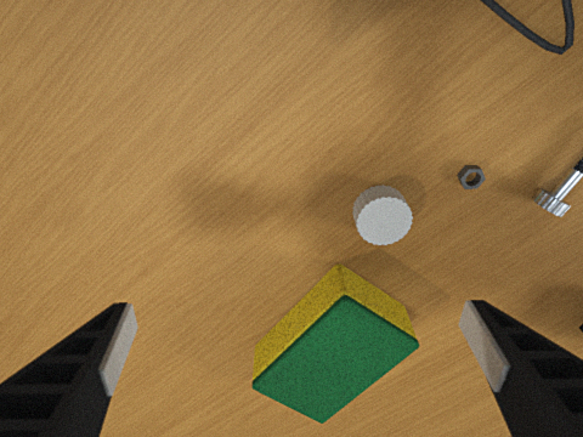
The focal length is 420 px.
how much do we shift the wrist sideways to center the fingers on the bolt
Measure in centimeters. 16.5 to the right
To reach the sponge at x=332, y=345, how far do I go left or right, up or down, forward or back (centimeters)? 2.9 to the right, 10.9 down, 8.6 forward
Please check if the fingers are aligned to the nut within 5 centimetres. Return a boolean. false
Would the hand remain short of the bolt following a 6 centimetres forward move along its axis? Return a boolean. true
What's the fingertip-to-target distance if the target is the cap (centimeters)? 12.7
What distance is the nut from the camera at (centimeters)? 25.3
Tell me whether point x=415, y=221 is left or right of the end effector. right
